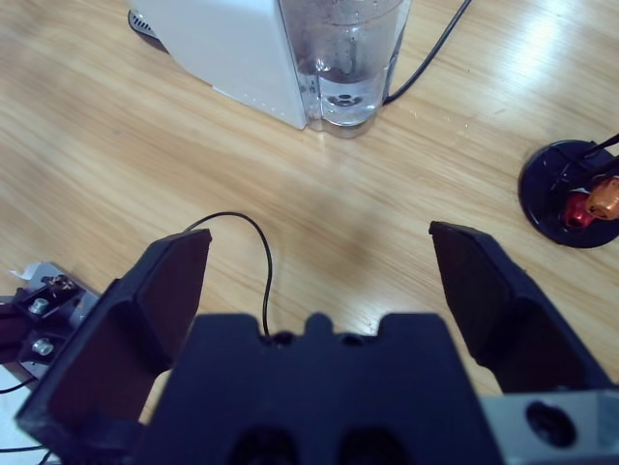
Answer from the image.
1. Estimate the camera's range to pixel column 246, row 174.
around 322 mm
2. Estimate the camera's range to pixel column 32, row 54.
around 377 mm
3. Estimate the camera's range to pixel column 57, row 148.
around 350 mm
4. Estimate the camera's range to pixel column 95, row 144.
around 345 mm
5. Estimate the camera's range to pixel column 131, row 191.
around 332 mm
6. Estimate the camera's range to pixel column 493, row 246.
around 90 mm
